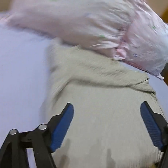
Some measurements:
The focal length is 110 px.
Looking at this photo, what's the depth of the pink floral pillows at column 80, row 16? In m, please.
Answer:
The pink floral pillows at column 80, row 16 sits about 0.364 meters away.
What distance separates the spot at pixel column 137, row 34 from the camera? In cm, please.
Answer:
I'd estimate 49.0 centimeters.
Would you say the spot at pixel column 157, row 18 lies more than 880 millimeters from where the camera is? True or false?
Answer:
false
